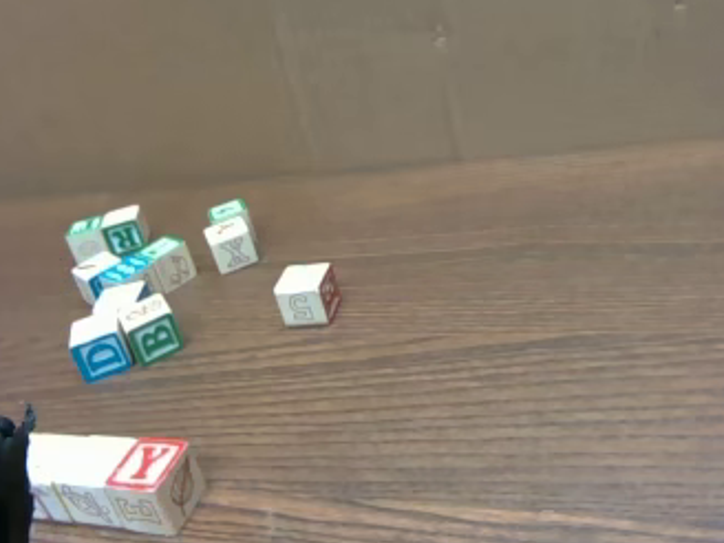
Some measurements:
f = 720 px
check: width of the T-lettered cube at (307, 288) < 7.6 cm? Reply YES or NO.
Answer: YES.
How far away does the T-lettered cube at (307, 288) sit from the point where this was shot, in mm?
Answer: 454 mm.
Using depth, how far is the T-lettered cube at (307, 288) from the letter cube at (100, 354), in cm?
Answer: 14.0 cm.
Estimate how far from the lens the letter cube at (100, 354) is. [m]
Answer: 0.456 m.
